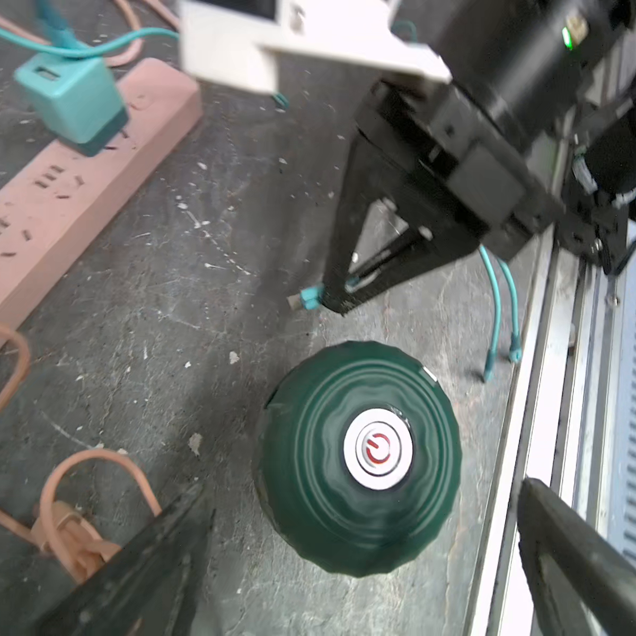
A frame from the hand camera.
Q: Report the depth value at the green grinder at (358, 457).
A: 122 millimetres
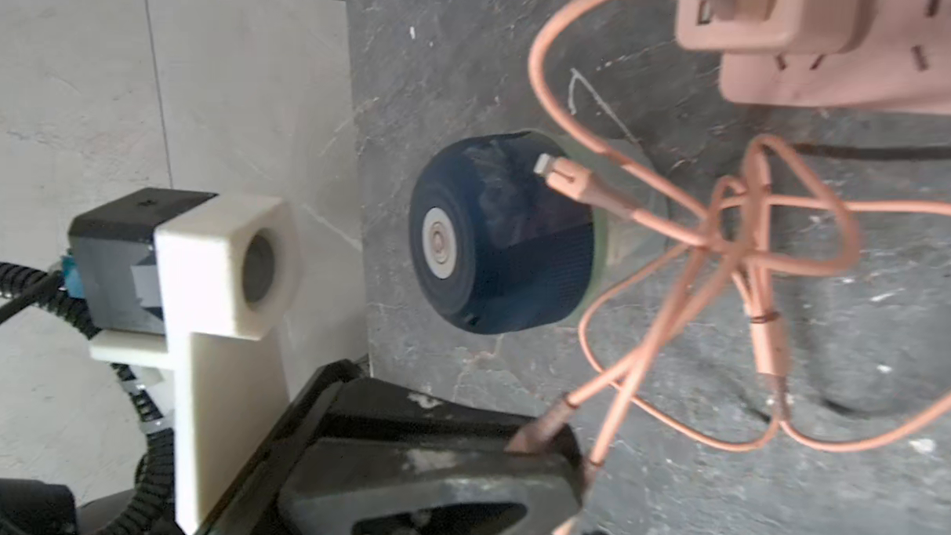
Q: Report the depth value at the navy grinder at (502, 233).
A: 213 millimetres
